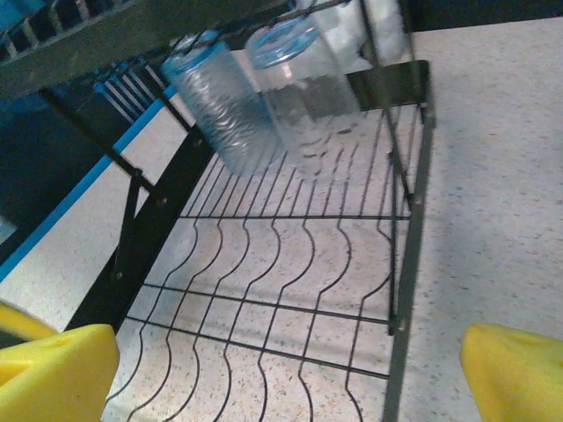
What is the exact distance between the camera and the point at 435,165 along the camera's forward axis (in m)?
0.332

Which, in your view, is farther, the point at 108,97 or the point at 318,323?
the point at 108,97

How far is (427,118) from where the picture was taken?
29.9 cm

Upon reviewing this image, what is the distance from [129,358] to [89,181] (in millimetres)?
453

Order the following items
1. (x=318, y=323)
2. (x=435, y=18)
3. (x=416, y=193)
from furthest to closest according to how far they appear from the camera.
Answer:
(x=435, y=18), (x=318, y=323), (x=416, y=193)

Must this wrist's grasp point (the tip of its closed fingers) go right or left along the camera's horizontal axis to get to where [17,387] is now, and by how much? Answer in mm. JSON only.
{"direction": "left", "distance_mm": 50}

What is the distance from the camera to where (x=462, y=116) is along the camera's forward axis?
1.156 feet

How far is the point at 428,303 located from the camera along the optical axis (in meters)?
0.261

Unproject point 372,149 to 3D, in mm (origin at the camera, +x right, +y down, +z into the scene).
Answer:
(99, -71, 380)

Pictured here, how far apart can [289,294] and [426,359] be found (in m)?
0.126

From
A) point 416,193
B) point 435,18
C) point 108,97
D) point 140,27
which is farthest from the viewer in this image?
point 108,97

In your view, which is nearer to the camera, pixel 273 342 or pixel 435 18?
pixel 273 342

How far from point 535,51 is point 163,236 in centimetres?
45.2

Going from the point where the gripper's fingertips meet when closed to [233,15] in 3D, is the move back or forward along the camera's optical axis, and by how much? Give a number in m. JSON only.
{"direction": "forward", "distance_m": 0.029}

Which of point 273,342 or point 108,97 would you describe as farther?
point 108,97

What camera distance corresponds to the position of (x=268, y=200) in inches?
15.95

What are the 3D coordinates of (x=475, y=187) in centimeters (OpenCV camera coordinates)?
(16.9, -2.4, 30.0)

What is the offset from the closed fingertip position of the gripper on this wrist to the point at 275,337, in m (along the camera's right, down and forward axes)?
(-0.007, 0.072, 0.206)

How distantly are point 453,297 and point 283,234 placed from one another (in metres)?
0.172

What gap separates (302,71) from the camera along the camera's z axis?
27.0 cm

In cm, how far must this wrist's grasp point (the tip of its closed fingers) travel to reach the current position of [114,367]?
4.8

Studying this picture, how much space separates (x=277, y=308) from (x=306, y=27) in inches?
9.18

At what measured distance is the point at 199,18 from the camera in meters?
0.126

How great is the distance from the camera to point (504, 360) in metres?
0.076

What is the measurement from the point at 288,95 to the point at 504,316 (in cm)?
23.0

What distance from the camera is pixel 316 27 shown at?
0.263m

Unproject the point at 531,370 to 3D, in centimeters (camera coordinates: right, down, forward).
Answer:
(5.0, 3.1, 6.8)
